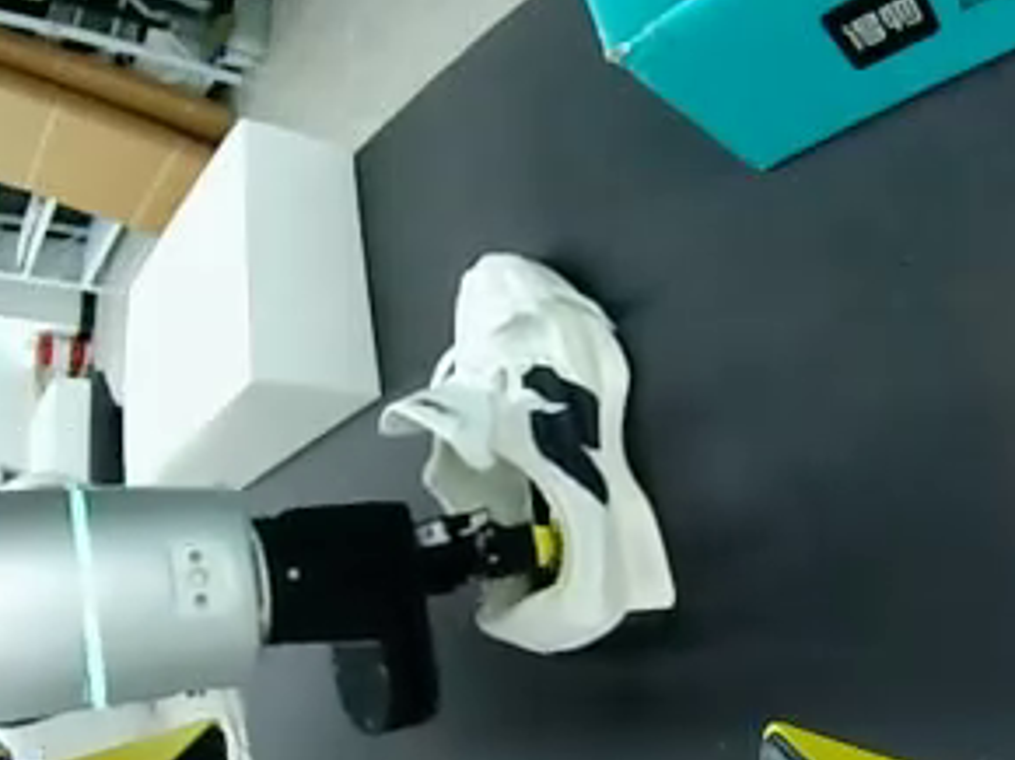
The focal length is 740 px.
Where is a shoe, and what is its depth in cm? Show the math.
Position in the image: (519, 411)
Opposite edges: (435, 496), (623, 410)
Size in the image = √((623 - 435)² + (496 - 410)²) = 207 px
Real size ≈ 13.5 cm
Depth = focal length × real size / size in the image = 740 × 13.5 / 207 = 48.3 cm
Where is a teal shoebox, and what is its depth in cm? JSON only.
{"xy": [869, 19], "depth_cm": 28.5}
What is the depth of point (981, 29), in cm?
28.2
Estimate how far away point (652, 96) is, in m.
0.487
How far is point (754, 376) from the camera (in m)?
0.428
